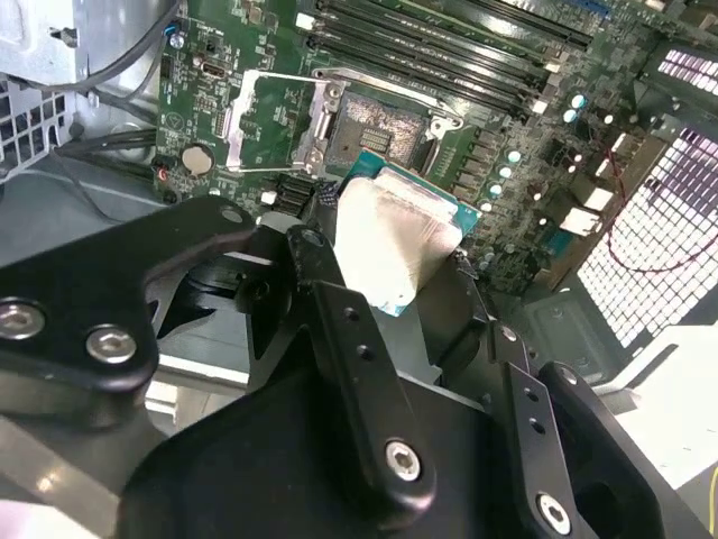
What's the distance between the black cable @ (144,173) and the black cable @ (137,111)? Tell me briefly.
Close to 4.6 cm.
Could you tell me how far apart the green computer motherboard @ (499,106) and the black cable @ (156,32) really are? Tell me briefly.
20.6 cm
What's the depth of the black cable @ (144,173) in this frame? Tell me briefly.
Maybe 33.1 cm.
